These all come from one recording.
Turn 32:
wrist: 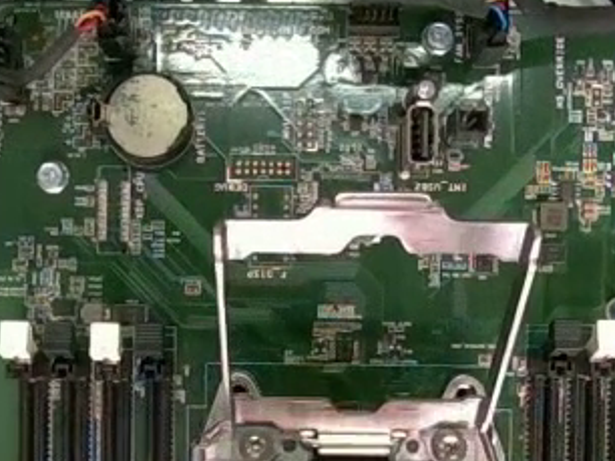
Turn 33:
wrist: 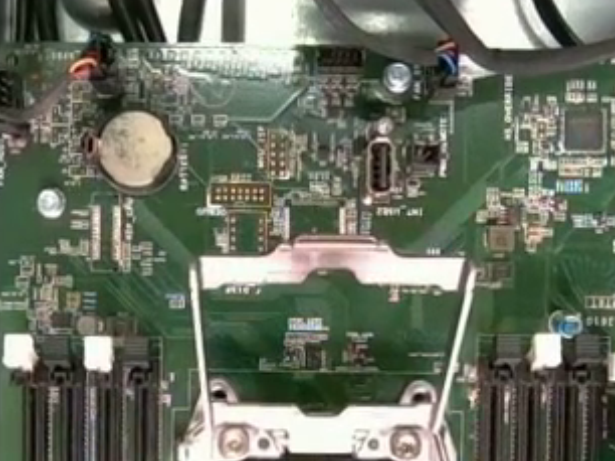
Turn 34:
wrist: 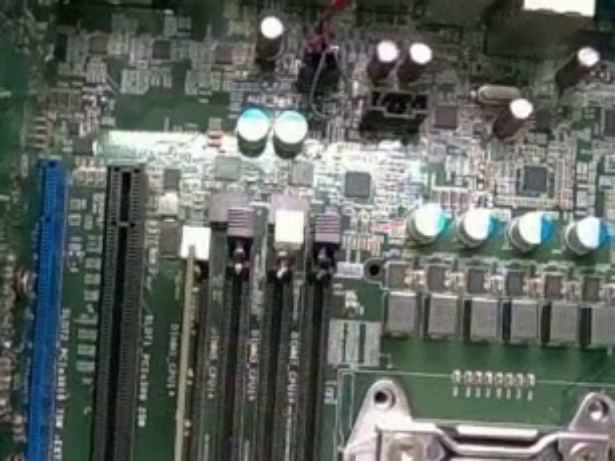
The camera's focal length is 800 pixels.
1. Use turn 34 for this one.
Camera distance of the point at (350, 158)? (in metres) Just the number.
0.208
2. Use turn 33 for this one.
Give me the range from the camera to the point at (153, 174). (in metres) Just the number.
0.215
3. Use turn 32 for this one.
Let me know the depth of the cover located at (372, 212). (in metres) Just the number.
0.148
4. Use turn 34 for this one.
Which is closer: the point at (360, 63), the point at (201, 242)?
point at (201, 242)
